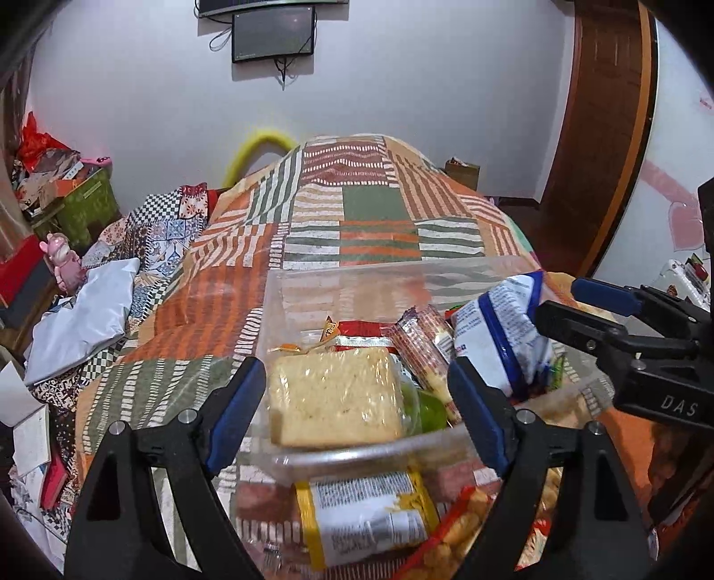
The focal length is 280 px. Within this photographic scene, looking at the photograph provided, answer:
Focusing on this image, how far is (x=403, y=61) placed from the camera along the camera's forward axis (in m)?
1.101

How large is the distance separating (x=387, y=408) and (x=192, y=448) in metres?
0.102

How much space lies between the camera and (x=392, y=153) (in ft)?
1.999

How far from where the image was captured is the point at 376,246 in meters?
0.387

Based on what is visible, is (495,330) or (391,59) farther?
(391,59)

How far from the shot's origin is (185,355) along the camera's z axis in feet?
0.762

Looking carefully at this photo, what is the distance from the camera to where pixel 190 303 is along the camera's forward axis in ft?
1.016

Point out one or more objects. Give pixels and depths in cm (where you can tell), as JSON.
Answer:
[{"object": "plastic-wrapped sandwich", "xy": [335, 397], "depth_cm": 14.2}, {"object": "blue-and-white snack bag", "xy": [504, 339], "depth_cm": 15.9}, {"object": "clear plastic bin", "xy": [384, 277]}, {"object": "wooden door", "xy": [598, 134]}, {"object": "patchwork quilt", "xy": [357, 223], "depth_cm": 42.5}]

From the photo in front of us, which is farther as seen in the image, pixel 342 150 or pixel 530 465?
pixel 342 150

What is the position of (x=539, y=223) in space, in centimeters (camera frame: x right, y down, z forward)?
(148.3, -52.8, 185.2)

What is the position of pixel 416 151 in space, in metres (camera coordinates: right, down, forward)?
(0.174, -0.409, 0.735)

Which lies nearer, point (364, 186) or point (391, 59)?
point (364, 186)

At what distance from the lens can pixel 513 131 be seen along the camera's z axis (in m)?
1.518

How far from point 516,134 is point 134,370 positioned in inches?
89.96

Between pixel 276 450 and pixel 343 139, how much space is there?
0.666 metres

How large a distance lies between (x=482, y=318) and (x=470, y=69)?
5.831ft

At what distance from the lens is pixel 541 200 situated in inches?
74.29

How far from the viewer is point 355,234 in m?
0.397
